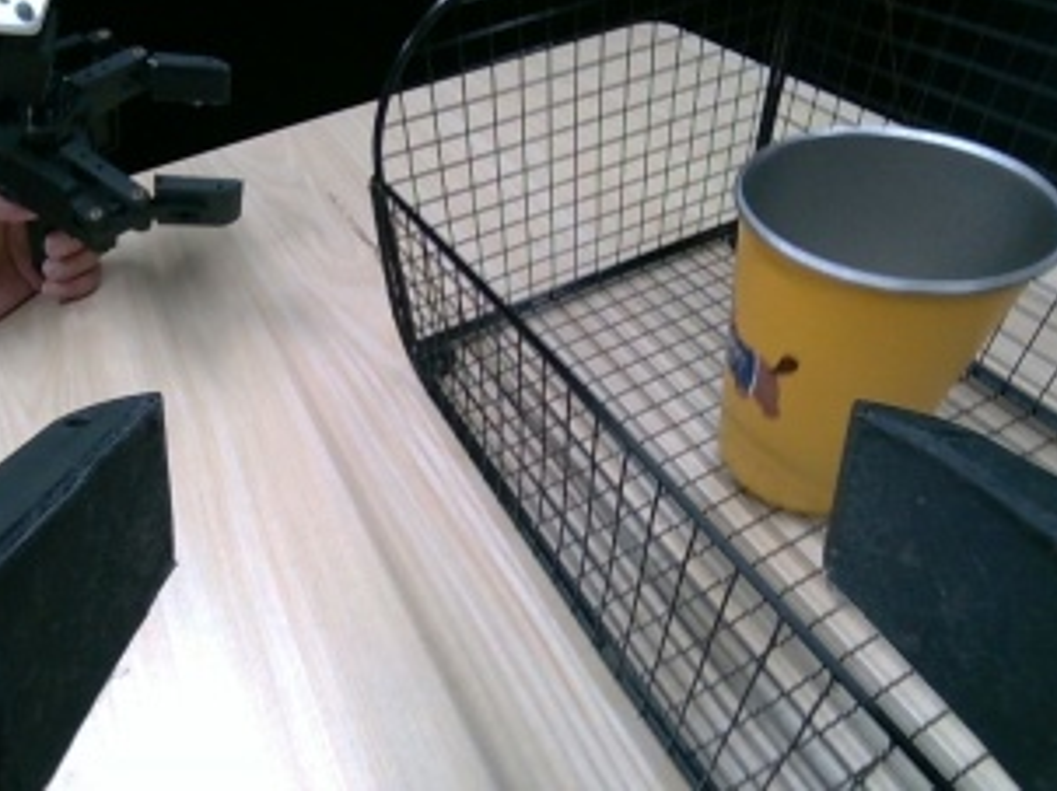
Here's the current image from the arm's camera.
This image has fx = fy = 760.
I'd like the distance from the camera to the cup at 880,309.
~19.7 cm
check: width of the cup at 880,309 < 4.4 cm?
Nope
